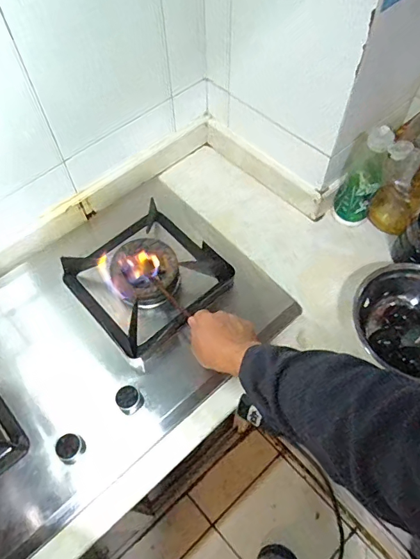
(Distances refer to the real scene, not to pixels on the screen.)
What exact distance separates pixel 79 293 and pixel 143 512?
81.2 cm

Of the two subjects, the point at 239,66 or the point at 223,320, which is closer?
the point at 223,320

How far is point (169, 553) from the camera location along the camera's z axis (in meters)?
1.306

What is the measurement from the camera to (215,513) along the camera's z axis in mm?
1351

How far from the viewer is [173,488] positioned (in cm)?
135.2

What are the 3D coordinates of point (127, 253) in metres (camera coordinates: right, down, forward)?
(-0.145, -0.045, 0.777)

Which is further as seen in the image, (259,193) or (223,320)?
(259,193)

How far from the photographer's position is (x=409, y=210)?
853 millimetres

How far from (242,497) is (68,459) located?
0.856 metres

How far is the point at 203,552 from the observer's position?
1.319 m

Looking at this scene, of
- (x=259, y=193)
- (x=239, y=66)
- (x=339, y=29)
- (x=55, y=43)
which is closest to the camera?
(x=339, y=29)

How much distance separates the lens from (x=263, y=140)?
0.894m

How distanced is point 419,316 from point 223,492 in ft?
2.934

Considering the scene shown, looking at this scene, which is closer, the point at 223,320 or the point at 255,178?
the point at 223,320

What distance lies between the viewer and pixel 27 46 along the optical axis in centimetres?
73.2

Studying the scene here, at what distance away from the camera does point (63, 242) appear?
86.8cm

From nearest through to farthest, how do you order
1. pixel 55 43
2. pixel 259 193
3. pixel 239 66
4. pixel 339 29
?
pixel 339 29 → pixel 55 43 → pixel 239 66 → pixel 259 193

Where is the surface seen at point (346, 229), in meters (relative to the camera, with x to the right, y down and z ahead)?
(0.271, -0.100, 0.887)

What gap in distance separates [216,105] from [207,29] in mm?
146

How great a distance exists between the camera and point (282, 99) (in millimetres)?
807

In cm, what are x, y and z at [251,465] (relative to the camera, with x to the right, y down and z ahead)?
(12.7, 57.3, 137.3)

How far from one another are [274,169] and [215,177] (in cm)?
12.5

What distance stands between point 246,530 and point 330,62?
1.272 m
